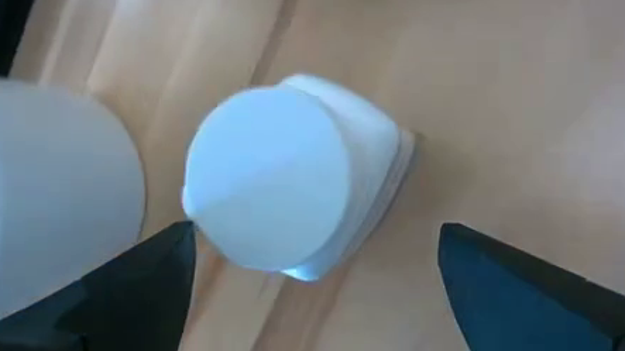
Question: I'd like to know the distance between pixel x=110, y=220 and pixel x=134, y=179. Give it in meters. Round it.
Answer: around 0.02 m

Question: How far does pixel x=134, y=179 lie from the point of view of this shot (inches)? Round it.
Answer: around 8 in

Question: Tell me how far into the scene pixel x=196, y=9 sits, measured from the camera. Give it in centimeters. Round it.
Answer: around 20 cm

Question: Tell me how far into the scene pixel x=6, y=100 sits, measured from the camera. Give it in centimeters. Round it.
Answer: around 16 cm

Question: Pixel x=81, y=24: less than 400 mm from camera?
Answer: yes

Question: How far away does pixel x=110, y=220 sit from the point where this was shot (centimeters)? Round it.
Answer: around 18 cm

